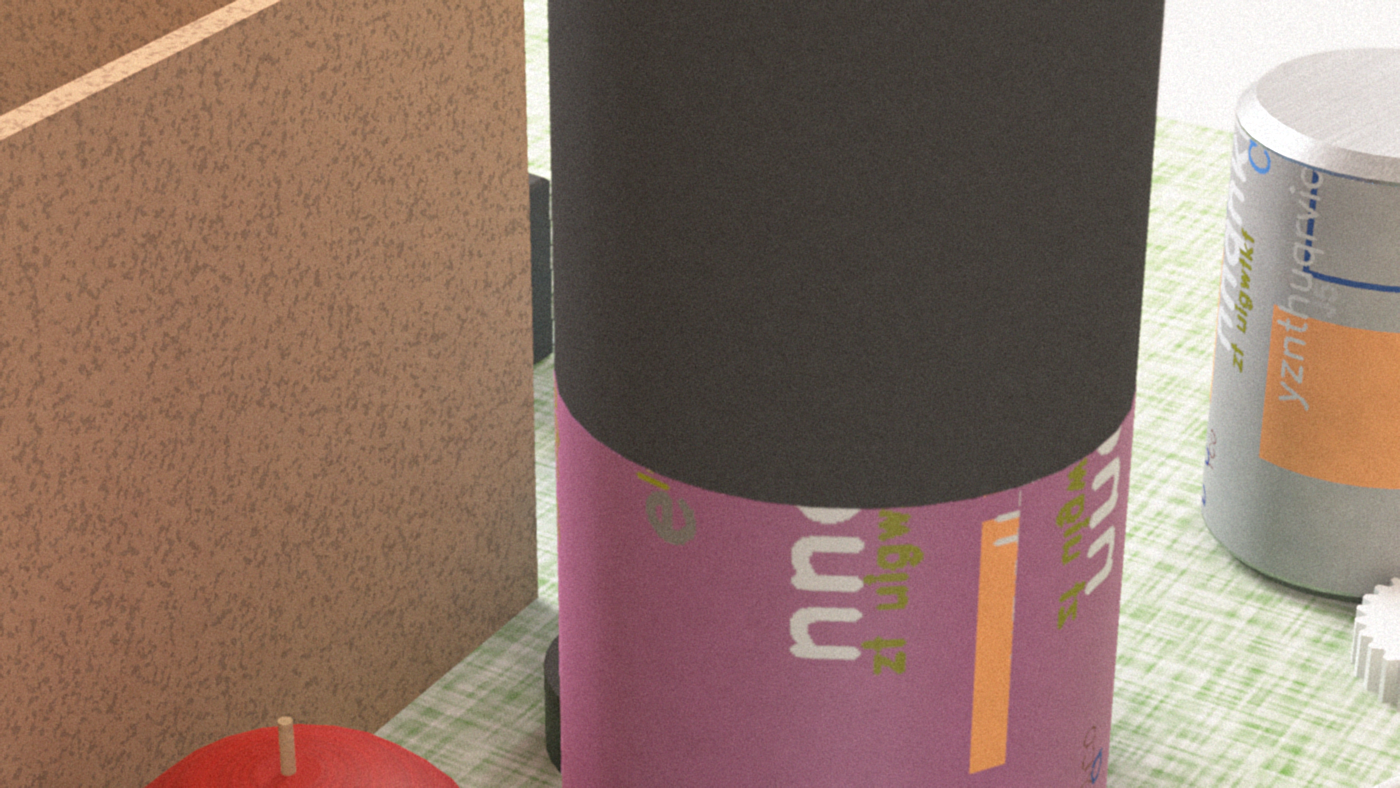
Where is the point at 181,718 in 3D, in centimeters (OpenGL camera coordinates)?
(-9.9, -6.2, -59.7)

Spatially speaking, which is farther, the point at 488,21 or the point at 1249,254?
the point at 1249,254

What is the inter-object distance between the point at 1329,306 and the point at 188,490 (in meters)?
0.254

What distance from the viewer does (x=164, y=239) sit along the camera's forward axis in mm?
557

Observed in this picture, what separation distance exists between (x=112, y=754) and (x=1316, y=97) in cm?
30.1

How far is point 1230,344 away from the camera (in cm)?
70.6

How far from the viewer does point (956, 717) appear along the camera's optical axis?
45.2 cm

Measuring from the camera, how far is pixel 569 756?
19.31 inches

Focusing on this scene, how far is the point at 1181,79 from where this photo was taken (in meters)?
2.734

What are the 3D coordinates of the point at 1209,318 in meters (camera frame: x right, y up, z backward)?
(0.138, 0.020, -0.842)

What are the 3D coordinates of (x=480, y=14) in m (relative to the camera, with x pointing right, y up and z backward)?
(-0.045, 0.077, -0.632)

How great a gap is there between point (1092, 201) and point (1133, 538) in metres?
0.319

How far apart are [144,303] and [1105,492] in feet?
0.623

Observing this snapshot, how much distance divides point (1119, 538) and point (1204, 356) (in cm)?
36.1

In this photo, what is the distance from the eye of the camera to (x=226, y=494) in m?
0.592

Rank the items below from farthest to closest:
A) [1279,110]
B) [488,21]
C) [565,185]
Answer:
1. [1279,110]
2. [488,21]
3. [565,185]

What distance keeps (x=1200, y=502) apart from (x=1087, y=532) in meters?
0.304

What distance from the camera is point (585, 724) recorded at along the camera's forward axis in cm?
47.9

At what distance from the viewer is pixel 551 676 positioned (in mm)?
646

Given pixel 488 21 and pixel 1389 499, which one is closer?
pixel 488 21

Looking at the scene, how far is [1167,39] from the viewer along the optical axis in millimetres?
2821

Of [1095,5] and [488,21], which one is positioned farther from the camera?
[488,21]

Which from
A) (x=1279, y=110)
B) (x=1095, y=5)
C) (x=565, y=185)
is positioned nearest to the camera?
(x=1095, y=5)
